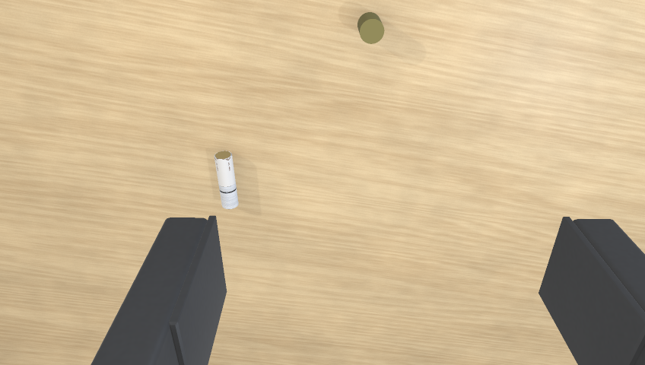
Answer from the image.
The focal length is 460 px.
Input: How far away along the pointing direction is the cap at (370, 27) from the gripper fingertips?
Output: Projected onto the approach axis, the distance from the fingertips to the cap at (370, 27) comes to 26.2 cm.
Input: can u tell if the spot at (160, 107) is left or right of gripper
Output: From the hand's current position, the spot at (160, 107) is to the left.
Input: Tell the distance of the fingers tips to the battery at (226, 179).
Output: The distance from the fingertips to the battery at (226, 179) is 31.9 cm.
